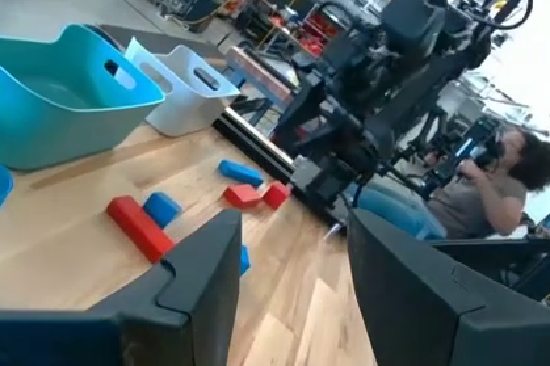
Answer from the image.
Best lateral move for the gripper to clear the blue block located at (162, 209): right.
Direction to move the gripper sideways, toward the orange rectangular block located at (124, 210): left.
